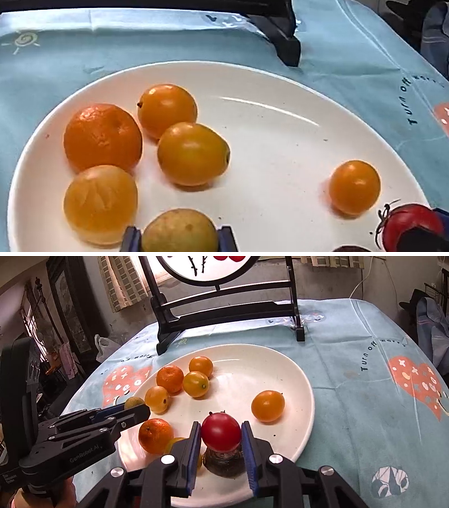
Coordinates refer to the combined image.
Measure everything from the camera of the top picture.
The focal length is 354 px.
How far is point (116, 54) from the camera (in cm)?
32.3
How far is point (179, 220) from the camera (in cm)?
11.2
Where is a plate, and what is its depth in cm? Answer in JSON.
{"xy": [291, 104], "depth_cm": 27.3}
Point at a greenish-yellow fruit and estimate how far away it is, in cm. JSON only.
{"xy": [180, 248], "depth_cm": 10.7}
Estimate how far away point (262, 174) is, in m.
0.234
